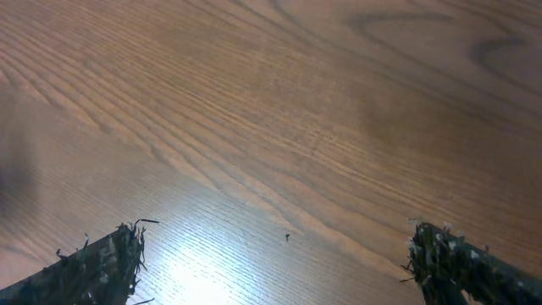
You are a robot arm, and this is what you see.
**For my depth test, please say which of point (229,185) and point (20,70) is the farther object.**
Point (20,70)

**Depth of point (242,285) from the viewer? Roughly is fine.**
Approx. 30 centimeters

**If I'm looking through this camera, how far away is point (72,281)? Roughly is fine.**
Approx. 7 centimeters

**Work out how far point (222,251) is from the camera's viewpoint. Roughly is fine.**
Approx. 31 centimeters

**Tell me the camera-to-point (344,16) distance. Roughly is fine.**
Approx. 32 centimeters

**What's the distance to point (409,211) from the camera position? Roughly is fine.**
Approx. 29 centimeters

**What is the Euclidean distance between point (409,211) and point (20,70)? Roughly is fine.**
Approx. 53 centimeters

